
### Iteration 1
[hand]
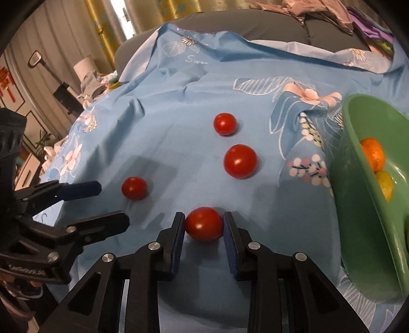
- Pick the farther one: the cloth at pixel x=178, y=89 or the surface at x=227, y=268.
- The cloth at pixel x=178, y=89 is further away.
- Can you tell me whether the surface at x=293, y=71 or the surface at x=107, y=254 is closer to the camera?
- The surface at x=107, y=254 is the nearer one.
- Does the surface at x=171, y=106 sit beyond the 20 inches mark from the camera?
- No
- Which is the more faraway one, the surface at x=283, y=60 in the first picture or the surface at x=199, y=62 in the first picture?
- The surface at x=199, y=62 in the first picture, I'd say.

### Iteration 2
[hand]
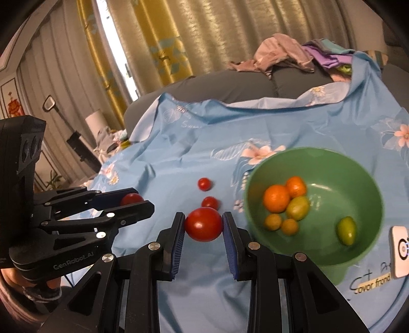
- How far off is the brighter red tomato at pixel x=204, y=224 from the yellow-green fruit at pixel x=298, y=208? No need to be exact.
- Approximately 7 inches.
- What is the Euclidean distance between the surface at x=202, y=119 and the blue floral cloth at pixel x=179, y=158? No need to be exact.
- Looks like 11 inches.
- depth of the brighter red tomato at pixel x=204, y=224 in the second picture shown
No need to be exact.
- 4 inches from the camera.
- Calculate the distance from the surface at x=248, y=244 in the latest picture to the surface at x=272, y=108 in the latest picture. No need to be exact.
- Close to 23 inches.
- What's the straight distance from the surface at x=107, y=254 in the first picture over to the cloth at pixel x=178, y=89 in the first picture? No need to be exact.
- The distance is about 10 inches.
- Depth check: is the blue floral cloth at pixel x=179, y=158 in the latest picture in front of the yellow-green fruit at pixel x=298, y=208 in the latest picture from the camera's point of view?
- No
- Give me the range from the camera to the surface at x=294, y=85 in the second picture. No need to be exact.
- Depth: 18 inches.
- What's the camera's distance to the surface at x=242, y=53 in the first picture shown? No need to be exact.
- Somewhere near 14 inches.
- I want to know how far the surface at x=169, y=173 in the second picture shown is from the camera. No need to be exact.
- Roughly 17 inches from the viewpoint.
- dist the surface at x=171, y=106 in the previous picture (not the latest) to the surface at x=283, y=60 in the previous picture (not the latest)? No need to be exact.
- My estimate is 14 inches.
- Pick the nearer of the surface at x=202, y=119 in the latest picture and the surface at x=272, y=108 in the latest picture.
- I'd say the surface at x=272, y=108 in the latest picture.
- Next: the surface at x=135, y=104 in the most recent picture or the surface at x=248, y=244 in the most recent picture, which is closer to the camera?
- The surface at x=248, y=244 in the most recent picture, it seems.
